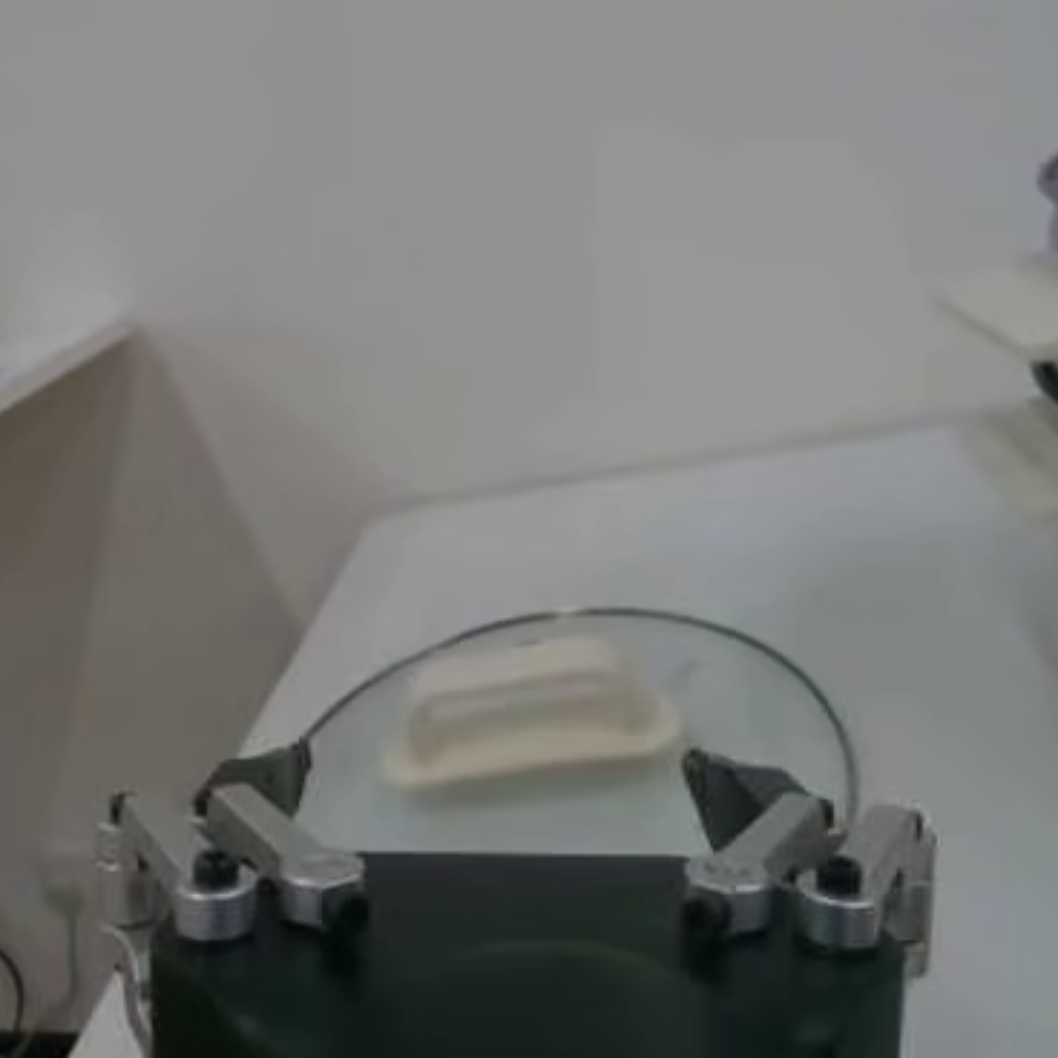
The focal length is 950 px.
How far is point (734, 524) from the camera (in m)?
0.623
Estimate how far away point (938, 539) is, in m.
0.548
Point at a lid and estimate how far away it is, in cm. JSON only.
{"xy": [616, 809], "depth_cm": 41.7}
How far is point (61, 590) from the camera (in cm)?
90.5
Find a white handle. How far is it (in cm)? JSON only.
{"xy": [1056, 309], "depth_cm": 29.4}
